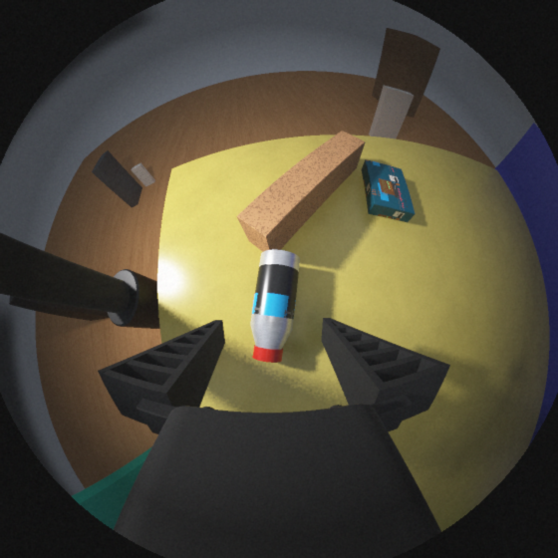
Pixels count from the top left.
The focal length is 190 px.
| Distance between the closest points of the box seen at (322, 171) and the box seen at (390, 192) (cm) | 0.9 cm |
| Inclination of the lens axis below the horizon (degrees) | 75° |
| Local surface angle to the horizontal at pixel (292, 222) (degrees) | 90° |
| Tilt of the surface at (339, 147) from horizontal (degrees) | 0° |
